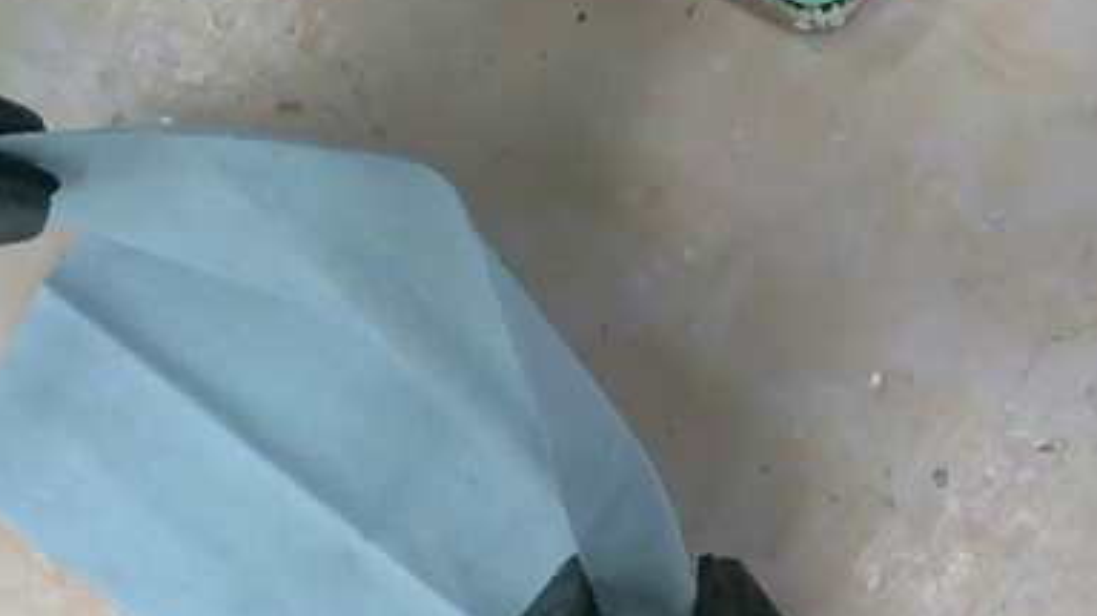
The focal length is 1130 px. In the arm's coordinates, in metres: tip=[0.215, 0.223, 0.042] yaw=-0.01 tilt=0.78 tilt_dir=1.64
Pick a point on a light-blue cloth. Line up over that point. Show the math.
Light-blue cloth: pixel (287, 416)
Where the gripper would land: (656, 577)
Error right in the image: about -0.063 m
Error up in the image: about 0.017 m
Image right, in the arm's axes = (cos(yaw), sin(yaw)) = (cos(-0.01), sin(-0.01)) = (1.000, -0.010)
Image up, in the arm's axes = (-sin(yaw), cos(yaw)) = (0.010, 1.000)
Move = error right * image right + error up * image up = -0.063 * (1.000, -0.010) + 0.017 * (0.010, 1.000) = (-0.063, 0.018) m
Goal = tip + move = (0.215, 0.223) + (-0.063, 0.018) = (0.152, 0.241) m
Length of the move = sqrt((-0.063)^2 + 0.018^2) = 0.066 m
Already lined up (within 0.02 m)? 0.066 >= 0.02, so no
